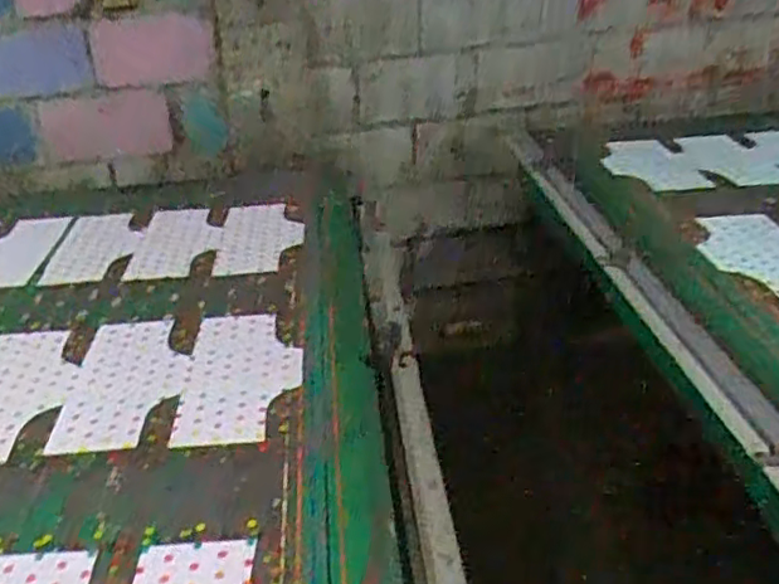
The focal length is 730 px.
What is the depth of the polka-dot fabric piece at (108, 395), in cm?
106.9
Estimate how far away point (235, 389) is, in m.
1.06
